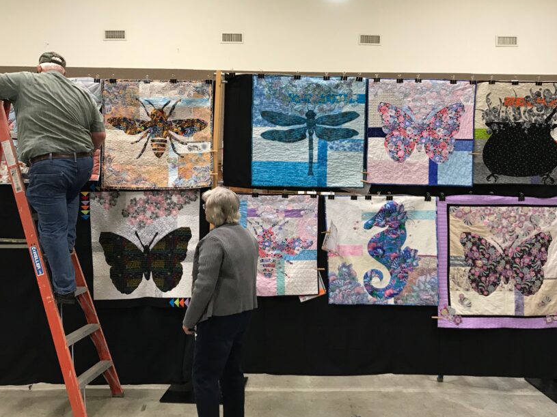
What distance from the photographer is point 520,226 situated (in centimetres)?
300

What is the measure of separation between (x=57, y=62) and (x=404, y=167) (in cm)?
231

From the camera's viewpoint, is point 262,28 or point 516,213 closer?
point 516,213

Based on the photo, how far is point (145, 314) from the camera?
304cm

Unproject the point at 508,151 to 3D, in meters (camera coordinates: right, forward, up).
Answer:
(1.60, 2.99, 0.40)

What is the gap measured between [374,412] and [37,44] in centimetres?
455

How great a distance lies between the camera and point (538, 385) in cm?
314

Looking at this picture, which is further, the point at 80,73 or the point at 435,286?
the point at 80,73

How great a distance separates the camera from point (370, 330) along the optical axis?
3.03 meters

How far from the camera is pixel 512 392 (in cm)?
306

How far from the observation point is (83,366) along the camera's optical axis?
120 inches

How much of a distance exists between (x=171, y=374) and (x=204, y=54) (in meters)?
3.08

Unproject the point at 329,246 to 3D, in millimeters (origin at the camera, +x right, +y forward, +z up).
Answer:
(349, 2985, -263)

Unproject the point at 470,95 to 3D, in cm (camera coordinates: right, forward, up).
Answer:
(133, 297, 78)

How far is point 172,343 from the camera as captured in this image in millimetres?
3051

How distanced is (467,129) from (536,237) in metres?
0.90

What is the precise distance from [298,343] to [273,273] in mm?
531

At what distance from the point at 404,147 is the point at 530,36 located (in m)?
2.69

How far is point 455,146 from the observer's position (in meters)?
2.97

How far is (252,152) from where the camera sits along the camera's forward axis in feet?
9.75

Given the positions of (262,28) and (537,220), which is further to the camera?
(262,28)
